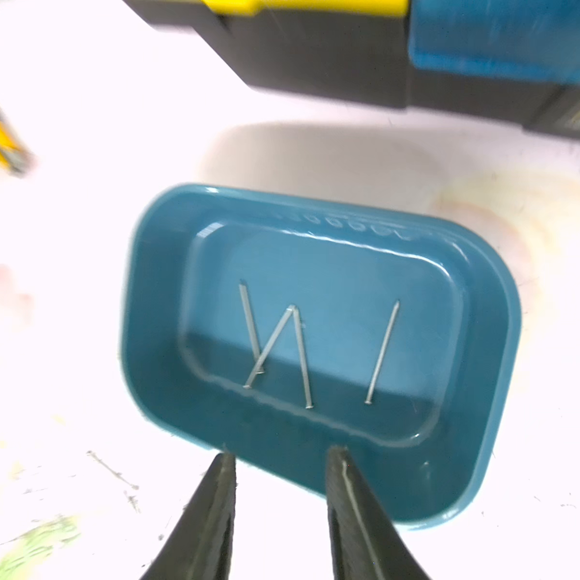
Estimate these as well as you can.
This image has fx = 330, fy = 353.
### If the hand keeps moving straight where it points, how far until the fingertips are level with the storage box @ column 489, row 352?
8.0 cm.

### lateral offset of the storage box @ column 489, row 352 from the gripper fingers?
Roughly 11.3 cm to the right for the storage box @ column 489, row 352.

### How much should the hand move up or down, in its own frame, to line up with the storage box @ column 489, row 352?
The up/down move of the end effector in its own frame that lines it up with the storage box @ column 489, row 352 is 2.1 cm down.

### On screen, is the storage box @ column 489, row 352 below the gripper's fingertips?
No.

